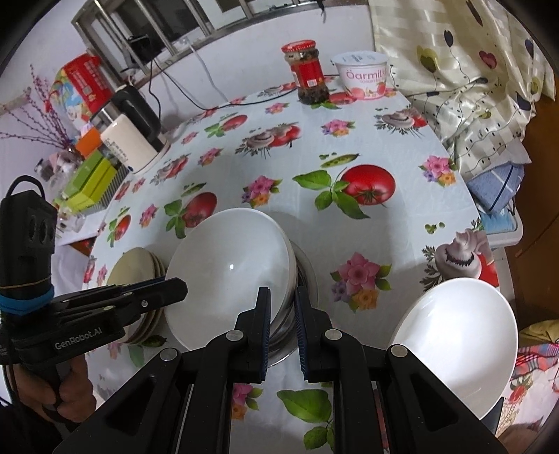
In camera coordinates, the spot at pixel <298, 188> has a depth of 26.9 cm.
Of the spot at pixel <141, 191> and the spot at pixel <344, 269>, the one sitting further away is the spot at pixel <141, 191>.
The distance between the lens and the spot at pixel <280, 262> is 15.4 cm.
